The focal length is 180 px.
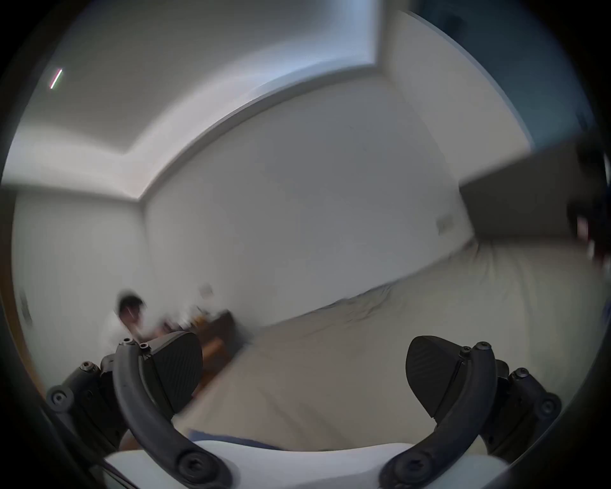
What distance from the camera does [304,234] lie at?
136.3 cm

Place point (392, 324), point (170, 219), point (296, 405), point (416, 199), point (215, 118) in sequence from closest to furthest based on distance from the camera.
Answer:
point (296, 405)
point (392, 324)
point (416, 199)
point (215, 118)
point (170, 219)

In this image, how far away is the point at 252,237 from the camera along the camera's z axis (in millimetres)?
1450

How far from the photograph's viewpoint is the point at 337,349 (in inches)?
28.64

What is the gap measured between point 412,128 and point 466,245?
1049 mm

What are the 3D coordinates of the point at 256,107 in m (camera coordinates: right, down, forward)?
(-0.468, -1.295, 1.346)

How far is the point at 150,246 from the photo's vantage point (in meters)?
1.756

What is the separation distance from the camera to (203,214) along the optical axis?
1548 millimetres

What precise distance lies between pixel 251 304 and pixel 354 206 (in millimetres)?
1173

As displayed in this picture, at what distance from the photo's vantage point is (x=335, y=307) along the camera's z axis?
4.174 ft

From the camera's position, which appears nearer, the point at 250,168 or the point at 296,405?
the point at 296,405

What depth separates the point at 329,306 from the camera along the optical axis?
1331mm

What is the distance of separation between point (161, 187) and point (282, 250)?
1778 millimetres

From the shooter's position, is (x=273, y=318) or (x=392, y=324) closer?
(x=392, y=324)

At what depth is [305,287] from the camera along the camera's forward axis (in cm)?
137.9

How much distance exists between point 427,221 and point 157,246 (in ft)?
9.120

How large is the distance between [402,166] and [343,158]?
1.529 ft

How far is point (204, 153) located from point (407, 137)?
192.2 cm

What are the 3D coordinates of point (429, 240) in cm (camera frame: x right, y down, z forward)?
(93.8, -3.9, 117.3)

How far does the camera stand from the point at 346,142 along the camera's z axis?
4.169ft

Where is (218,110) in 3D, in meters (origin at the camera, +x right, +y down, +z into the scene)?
(-0.924, -1.424, 1.416)

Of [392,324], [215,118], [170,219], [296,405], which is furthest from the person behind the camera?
[170,219]

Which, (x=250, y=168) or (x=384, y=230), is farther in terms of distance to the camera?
(x=250, y=168)
